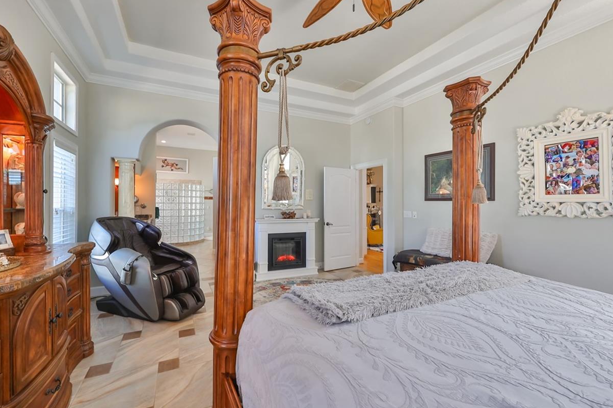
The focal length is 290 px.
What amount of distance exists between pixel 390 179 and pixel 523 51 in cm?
224

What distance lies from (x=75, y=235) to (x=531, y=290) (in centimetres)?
427

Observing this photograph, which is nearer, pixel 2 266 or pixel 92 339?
pixel 2 266

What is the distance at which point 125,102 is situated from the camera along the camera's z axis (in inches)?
150

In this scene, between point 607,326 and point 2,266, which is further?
point 2,266

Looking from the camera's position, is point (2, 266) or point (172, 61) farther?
point (172, 61)

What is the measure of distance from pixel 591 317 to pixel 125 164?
15.1 ft

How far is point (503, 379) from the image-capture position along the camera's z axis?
0.68 m

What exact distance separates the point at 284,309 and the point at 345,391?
49 cm

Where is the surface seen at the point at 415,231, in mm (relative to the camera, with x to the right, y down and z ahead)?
(1672, 415, 4693)

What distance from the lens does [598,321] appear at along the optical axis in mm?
1053

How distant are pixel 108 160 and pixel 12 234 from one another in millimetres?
2371

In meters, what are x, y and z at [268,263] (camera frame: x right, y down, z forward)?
(-0.66, 0.97, 4.79)

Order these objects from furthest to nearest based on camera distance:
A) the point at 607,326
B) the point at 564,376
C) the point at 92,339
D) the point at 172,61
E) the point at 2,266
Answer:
the point at 172,61 → the point at 92,339 → the point at 2,266 → the point at 607,326 → the point at 564,376

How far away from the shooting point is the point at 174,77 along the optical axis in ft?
12.7

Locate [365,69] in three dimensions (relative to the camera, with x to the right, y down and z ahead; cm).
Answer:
(84, -202, 433)

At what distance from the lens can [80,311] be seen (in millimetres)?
2155

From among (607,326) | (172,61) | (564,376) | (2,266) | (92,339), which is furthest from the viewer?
(172,61)

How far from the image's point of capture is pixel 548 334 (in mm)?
931

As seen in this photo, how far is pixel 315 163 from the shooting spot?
17.7ft

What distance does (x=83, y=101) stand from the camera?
3456 millimetres

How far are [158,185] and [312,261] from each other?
520 cm

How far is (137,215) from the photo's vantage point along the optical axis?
5.35 metres
